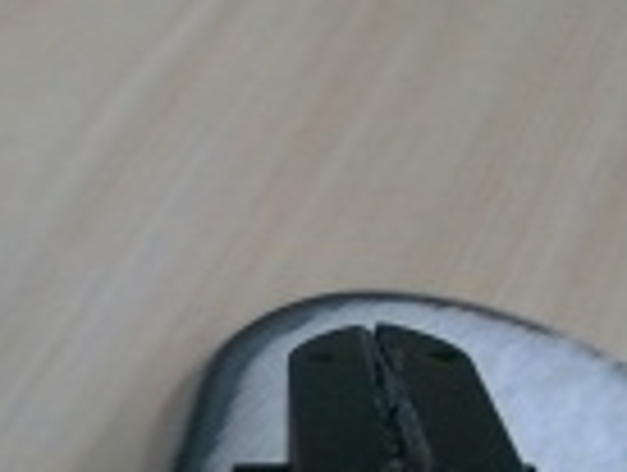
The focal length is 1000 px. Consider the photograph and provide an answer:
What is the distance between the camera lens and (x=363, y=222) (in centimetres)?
19.3

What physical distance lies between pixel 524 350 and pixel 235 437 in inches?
2.20

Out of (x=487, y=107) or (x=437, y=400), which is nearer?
(x=437, y=400)

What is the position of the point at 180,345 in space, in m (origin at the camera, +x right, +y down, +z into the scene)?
(-0.023, 0.019, 0.170)

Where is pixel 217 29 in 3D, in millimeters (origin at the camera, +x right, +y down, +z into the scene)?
(-20, -43, 214)

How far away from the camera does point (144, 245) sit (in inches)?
7.07

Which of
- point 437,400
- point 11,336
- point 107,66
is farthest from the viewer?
point 107,66

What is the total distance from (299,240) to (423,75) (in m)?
0.054

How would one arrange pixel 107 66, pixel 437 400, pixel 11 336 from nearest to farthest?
pixel 437 400 → pixel 11 336 → pixel 107 66

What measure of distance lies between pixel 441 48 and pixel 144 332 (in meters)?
0.098

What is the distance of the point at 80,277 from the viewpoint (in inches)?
6.82

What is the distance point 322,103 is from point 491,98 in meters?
0.038

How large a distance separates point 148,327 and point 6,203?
0.035m

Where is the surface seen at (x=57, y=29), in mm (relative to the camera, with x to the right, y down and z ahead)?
(-52, -41, 205)

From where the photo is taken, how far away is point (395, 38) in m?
0.223

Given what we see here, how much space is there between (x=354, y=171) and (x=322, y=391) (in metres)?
0.107

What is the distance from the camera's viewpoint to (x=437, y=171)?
0.204 meters

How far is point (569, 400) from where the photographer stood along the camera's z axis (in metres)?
0.174

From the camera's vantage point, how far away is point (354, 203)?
19.5 cm

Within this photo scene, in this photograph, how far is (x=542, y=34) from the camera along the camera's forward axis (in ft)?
0.767

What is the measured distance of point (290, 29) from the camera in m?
0.218

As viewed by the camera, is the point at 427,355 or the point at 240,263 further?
the point at 240,263
